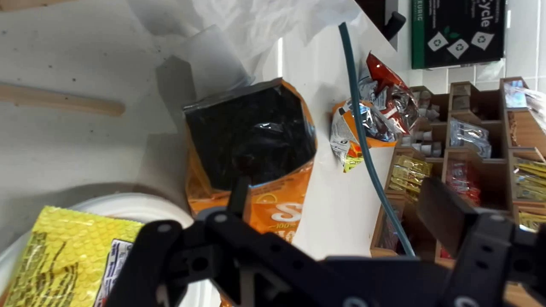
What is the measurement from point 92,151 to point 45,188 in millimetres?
29

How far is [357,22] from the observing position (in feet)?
0.90

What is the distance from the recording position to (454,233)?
13.0 centimetres

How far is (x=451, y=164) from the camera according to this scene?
2.621 feet

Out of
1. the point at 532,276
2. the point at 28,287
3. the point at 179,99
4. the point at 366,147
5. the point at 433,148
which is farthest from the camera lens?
the point at 433,148

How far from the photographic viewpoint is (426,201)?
153 mm

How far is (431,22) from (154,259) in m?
1.22

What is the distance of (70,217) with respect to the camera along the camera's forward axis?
148 millimetres

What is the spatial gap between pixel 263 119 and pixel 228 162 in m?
0.03

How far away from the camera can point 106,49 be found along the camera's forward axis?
181mm

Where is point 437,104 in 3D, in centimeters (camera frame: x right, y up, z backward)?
(54.6, 16.8, -105.2)

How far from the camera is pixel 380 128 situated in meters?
0.43

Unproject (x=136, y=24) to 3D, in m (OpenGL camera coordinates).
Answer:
(-0.087, 0.081, -0.197)

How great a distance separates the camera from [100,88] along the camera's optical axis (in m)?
0.18

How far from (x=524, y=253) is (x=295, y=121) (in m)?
0.12

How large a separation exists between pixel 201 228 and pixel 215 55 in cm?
13.3

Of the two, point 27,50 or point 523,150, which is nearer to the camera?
point 27,50

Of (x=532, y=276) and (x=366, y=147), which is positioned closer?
(x=532, y=276)

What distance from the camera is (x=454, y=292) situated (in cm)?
7.2

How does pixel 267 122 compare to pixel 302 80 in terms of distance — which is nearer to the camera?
pixel 267 122

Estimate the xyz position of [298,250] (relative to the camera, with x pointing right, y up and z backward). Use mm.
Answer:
(7, -28, -91)

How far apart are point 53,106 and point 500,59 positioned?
1.21 m

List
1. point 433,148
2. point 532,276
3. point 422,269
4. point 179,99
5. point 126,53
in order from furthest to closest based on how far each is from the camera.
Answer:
point 433,148 > point 179,99 > point 126,53 > point 532,276 > point 422,269
